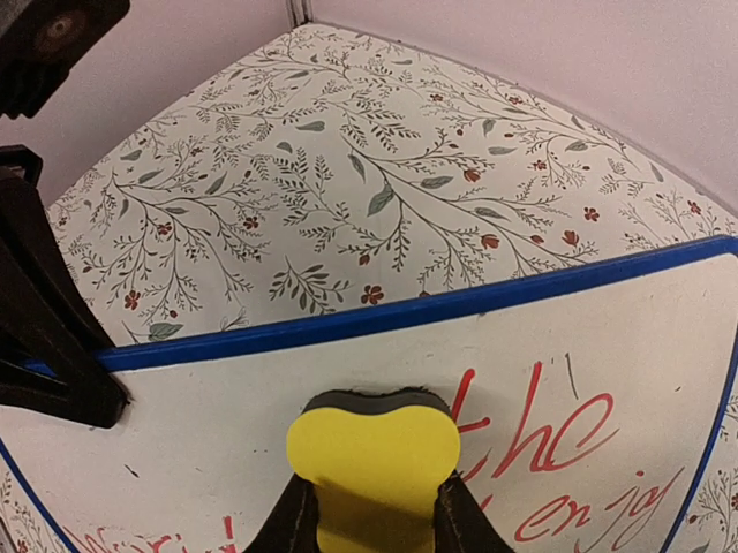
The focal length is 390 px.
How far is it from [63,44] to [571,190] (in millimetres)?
376

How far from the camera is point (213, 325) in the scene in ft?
0.922

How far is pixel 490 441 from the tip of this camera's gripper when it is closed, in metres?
0.035

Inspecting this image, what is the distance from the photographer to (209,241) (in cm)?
32.3

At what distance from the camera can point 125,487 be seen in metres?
0.103

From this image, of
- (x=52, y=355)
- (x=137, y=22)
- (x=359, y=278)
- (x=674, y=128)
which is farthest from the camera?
(x=137, y=22)

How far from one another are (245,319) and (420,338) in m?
0.217

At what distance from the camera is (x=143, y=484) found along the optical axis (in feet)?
0.337

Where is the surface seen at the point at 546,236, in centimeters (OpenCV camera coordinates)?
(14.6, -3.2, 30.6)

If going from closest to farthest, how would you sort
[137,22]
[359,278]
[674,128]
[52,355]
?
[52,355]
[359,278]
[674,128]
[137,22]

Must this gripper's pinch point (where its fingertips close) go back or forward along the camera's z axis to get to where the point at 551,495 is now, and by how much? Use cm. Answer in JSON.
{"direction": "forward", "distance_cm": 2.0}

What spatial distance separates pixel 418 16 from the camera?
46.3cm

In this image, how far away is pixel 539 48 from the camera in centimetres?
38.7

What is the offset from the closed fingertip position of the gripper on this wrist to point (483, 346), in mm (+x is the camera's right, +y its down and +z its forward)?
(27, -34, 2)

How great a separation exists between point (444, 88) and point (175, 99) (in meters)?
0.379

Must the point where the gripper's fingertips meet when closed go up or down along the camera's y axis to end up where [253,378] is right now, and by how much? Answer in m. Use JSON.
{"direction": "up", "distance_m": 0.026}

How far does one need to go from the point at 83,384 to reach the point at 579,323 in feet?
0.447

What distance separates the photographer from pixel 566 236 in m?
0.305

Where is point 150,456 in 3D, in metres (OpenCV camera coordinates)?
(-0.068, 0.056, 0.100)

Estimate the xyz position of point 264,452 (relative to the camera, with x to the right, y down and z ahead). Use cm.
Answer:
(-3.0, 5.0, 10.1)

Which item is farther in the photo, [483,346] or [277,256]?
[277,256]

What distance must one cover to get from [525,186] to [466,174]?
0.056 metres

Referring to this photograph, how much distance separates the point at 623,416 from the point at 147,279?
346 millimetres

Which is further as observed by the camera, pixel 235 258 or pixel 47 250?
pixel 235 258

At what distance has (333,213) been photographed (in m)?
0.328

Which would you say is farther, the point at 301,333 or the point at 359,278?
the point at 359,278

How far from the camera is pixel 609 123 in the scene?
0.393m
